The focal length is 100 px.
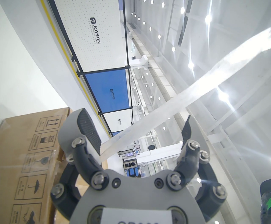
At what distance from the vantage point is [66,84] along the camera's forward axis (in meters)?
1.69

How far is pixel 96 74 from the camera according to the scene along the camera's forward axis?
90.30 inches

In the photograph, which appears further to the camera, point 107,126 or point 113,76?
point 107,126

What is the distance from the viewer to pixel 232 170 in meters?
3.87

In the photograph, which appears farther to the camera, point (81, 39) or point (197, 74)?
point (197, 74)

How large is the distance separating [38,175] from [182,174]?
0.656 feet

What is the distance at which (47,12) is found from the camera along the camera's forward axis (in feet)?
4.32

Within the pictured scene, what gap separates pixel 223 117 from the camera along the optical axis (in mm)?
3924

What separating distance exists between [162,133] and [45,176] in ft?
22.95

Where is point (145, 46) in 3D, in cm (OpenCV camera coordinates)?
(53.2, -505.8, 774.7)

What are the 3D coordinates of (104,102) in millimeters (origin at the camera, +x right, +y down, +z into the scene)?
(-987, -277, 2996)

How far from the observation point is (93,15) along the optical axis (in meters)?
1.55

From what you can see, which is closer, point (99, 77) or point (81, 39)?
point (81, 39)

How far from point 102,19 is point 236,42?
13.919 ft

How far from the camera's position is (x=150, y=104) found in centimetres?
770.6

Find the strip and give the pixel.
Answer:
(190, 88)

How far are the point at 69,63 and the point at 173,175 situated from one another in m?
2.45

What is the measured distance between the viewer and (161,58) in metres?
6.55
